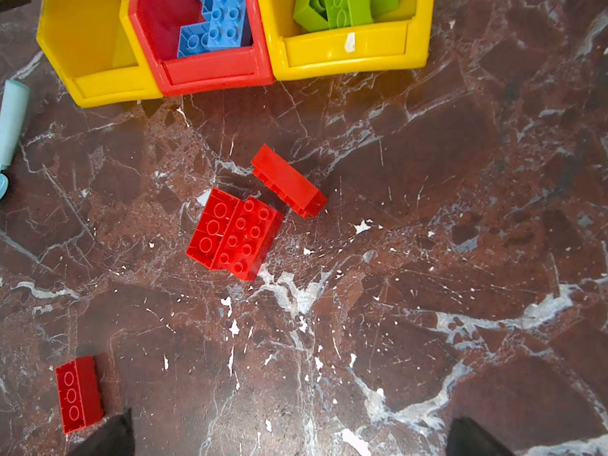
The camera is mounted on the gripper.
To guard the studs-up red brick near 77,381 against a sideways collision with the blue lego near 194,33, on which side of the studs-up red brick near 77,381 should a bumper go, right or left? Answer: right
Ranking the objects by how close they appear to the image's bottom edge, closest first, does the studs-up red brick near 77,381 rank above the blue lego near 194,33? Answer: yes
